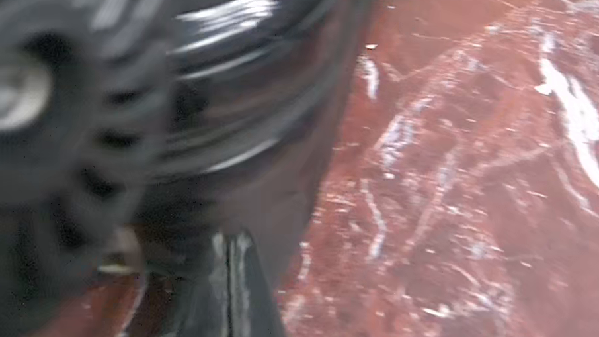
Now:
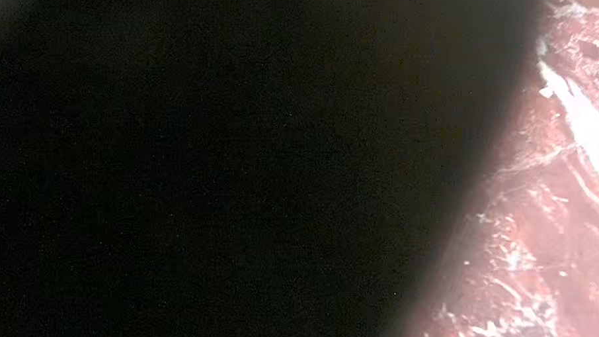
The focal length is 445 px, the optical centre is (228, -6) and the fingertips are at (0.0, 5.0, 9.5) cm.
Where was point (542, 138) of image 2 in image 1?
[530, 134]
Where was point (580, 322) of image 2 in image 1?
[535, 310]
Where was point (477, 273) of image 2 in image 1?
[439, 260]
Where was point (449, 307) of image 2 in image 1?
[406, 290]
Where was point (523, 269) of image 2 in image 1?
[486, 259]
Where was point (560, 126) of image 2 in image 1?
[552, 124]
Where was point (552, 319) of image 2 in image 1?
[507, 305]
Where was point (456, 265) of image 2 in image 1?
[419, 252]
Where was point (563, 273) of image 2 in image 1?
[527, 264]
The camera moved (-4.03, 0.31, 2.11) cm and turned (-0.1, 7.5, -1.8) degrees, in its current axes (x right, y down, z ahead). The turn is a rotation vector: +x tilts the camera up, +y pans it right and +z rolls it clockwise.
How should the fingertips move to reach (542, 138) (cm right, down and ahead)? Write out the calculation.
In image 1: (530, 134)
Lens distortion: small
Corrected for the turn = (530, 134) rotated by (0.1, -7.5, 1.8) degrees = (447, 131)
Shift in x = 447 − 542 = -95 px
Pixels from centre = 447 − 228 = 219 px
Depth = (focal length × move right − pixels from centre × move ahead) ÷ shift = (445 × (-4.03) − 219 × 2.11) ÷ (-95) = (-1793.35 − 462.09) ÷ (-95) = -2255.44 ÷ (-95) = 23.7 cm
Right of the camera ≈ 16.8 cm
Down from the camera ≈ 7.2 cm
From the fingertips = (right, down, depth) − fingertips = (16.8, 7.2, 23.7) − (0.0, 5.0, 9.5) = (16.8, 2.2, 14.2) cm
Between the fingers? no
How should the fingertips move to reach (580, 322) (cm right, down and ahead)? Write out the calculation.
In image 1: (535, 310)
Lens distortion: small
Corrected for the turn = (535, 310) rotated by (0.1, -7.5, 1.8) degrees = (446, 293)
Shift in x = 446 − 580 = -134 px
Pixels from centre = 446 − 228 = 218 px
Depth = (focal length × move right − pixels from centre × move ahead) ÷ shift = (445 × (-4.03) − 218 × 2.11) ÷ (-134) = (-1793.35 − 459.98) ÷ (-134) = -2253.33 ÷ (-134) = 16.8 cm
Right of the camera ≈ 13.4 cm
Down from the camera ≈ 11.7 cm
From the fingertips = (right, down, depth) − fingertips = (13.4, 11.7, 16.8) − (0.0, 5.0, 9.5) = (13.4, 6.7, 7.3) cm
Between the fingers? no
